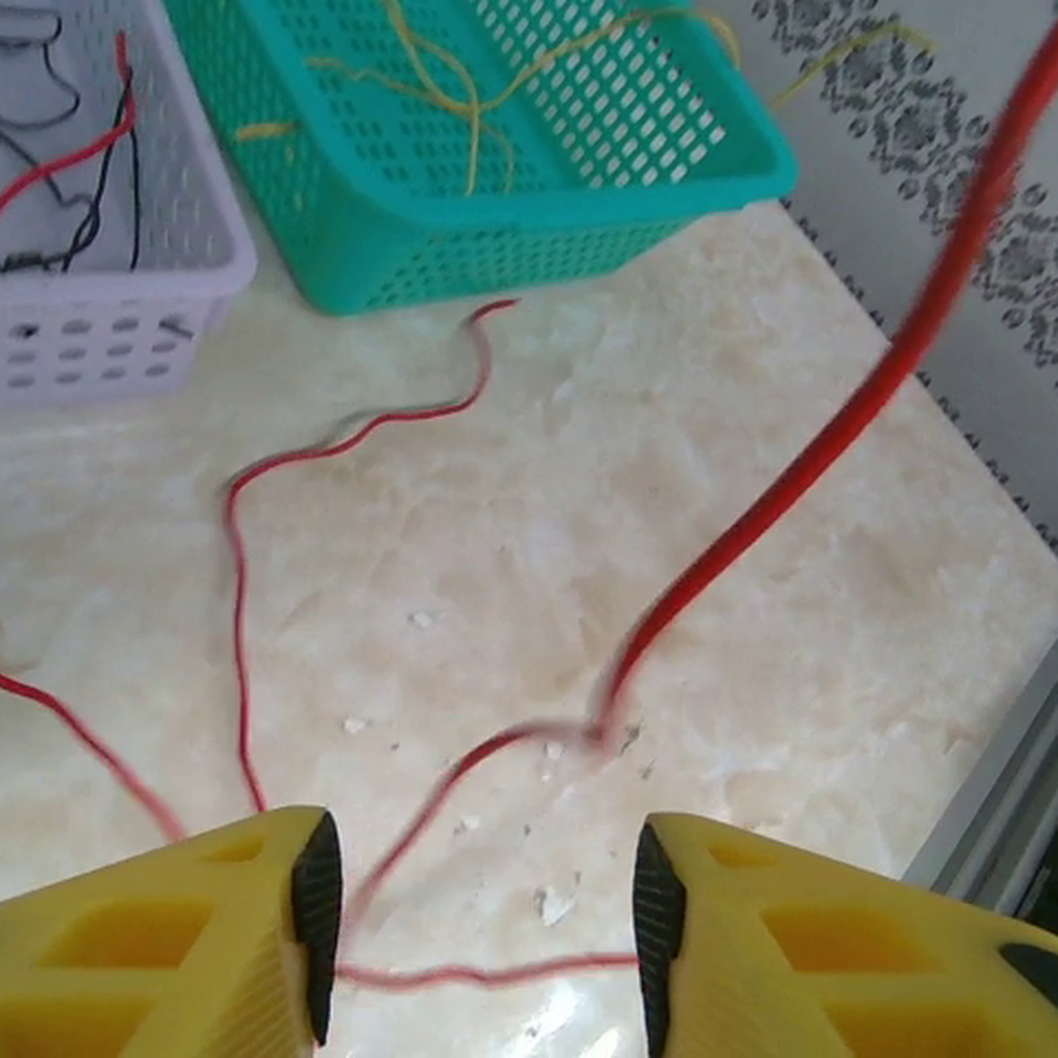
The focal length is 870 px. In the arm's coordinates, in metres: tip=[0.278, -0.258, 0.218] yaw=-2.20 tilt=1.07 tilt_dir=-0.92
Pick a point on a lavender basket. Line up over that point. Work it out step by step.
Lavender basket: pixel (12, 353)
Going straight down, the gripper lands at: (161, 976)
Offset right in the picture: about -0.085 m
Offset up in the picture: about 0.168 m
Picture right, in the arm's axes = (cos(yaw), sin(yaw)) = (cos(-2.20), sin(-2.20)) = (-0.589, -0.808)
Picture up, in the arm's axes = (-sin(yaw), cos(yaw)) = (0.808, -0.589)
Move = offset right * picture right + offset up * picture up = -0.085 * (-0.589, -0.808) + 0.168 * (0.808, -0.589) = (0.186, -0.030) m
Goal = tip + move = (0.278, -0.258) + (0.186, -0.030) = (0.464, -0.288) m
Length of the move = sqrt(0.186^2 + (-0.030)^2) = 0.188 m
Lined up before the move (within 0.02 m)? 0.188 >= 0.02, so no
